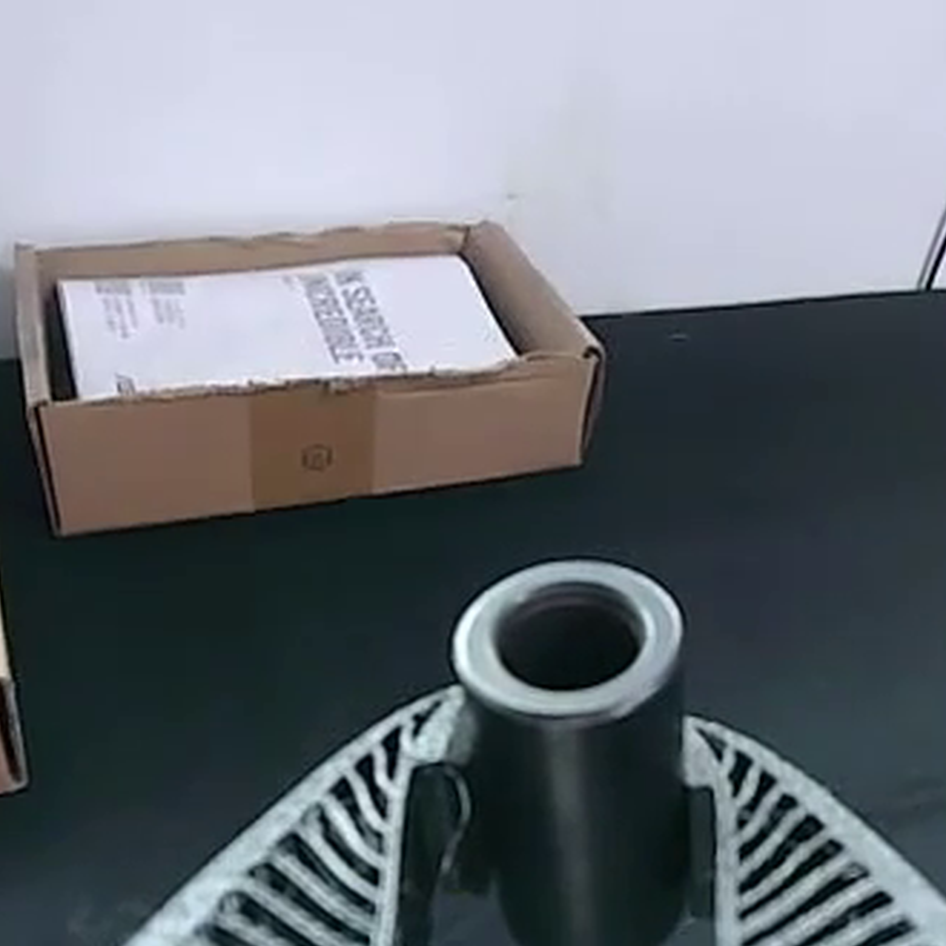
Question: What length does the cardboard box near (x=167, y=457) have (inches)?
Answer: 7.3 in.

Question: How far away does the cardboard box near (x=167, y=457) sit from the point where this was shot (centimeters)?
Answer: 42.2 cm.

